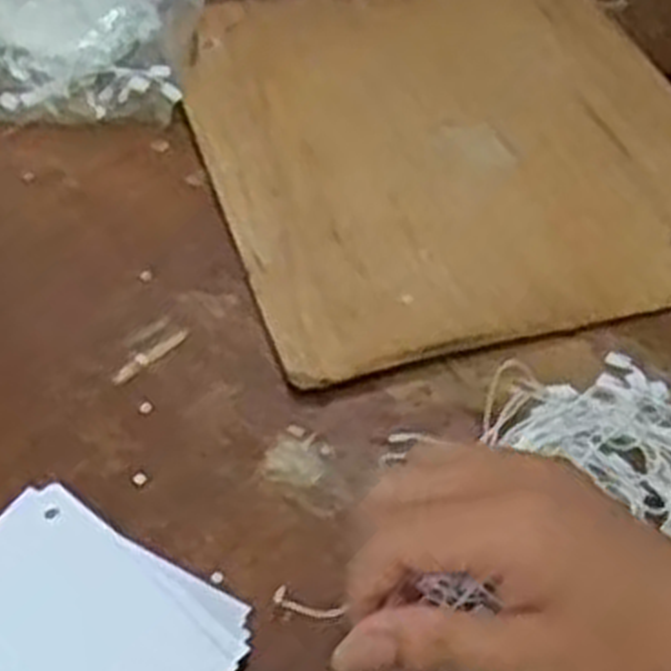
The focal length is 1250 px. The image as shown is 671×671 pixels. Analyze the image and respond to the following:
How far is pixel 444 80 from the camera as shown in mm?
632

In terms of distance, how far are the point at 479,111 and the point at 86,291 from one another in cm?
21.5

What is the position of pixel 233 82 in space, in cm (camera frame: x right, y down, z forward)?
(-5.1, -12.7, 62.8)

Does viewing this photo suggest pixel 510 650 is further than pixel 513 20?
No

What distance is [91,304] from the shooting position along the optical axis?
53.2 cm

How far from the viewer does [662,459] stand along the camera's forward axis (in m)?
0.468

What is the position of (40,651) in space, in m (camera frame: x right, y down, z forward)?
(-0.094, 0.101, 0.410)

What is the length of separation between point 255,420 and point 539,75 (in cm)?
25.7

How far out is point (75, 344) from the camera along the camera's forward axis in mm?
518

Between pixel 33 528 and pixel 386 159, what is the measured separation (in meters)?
0.247

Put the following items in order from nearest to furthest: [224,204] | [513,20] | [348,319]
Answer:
1. [348,319]
2. [224,204]
3. [513,20]

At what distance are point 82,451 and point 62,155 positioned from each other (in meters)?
0.176

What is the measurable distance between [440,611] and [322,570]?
86 mm

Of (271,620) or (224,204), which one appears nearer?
(271,620)

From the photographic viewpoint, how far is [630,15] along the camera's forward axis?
2.228 ft

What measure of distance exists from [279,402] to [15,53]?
256 millimetres

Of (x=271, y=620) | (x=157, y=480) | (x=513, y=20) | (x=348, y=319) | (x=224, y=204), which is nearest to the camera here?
(x=271, y=620)

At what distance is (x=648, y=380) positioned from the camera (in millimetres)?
499

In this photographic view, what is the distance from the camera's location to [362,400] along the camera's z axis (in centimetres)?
49.5

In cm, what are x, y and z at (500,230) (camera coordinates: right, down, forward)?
(7.4, -4.7, 55.5)

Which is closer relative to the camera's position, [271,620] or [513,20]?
[271,620]

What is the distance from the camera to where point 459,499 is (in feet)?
1.194

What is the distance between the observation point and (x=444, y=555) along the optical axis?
36.0 centimetres
